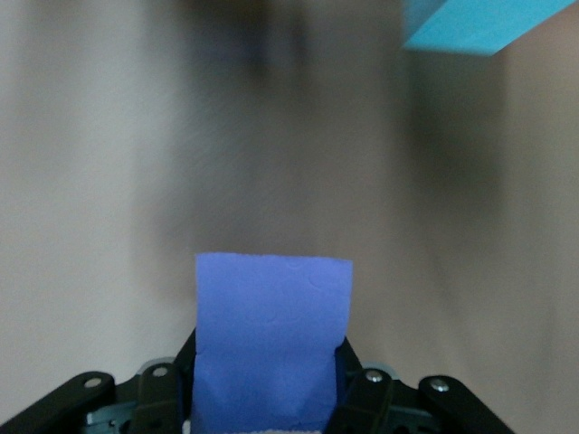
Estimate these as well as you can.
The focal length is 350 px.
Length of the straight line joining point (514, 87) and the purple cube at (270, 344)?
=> 210 millimetres
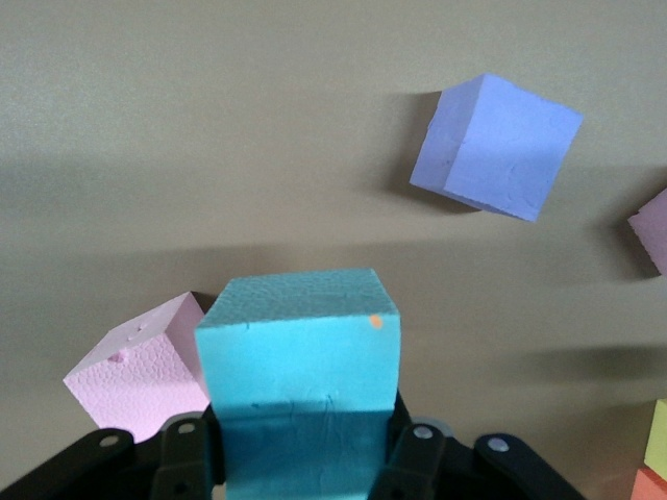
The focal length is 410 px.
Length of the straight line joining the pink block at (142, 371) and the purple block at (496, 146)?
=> 222 millimetres
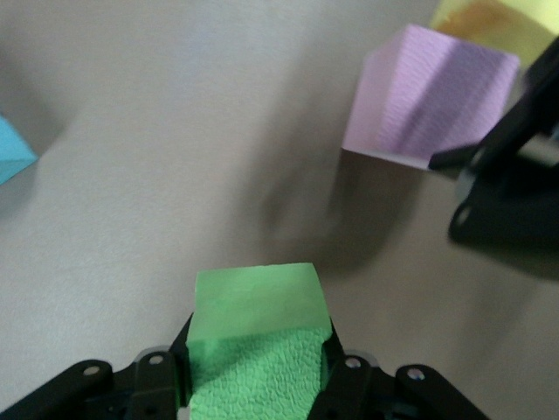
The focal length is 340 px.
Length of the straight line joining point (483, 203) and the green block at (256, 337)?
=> 99 millimetres
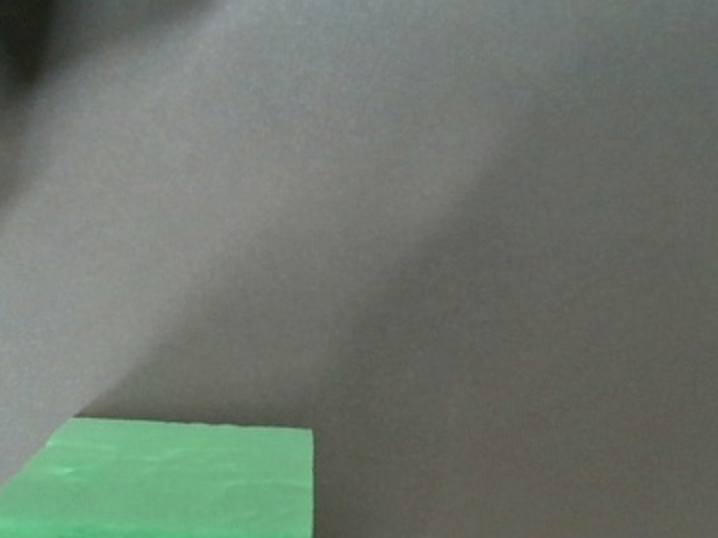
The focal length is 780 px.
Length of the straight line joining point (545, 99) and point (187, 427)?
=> 125 millimetres
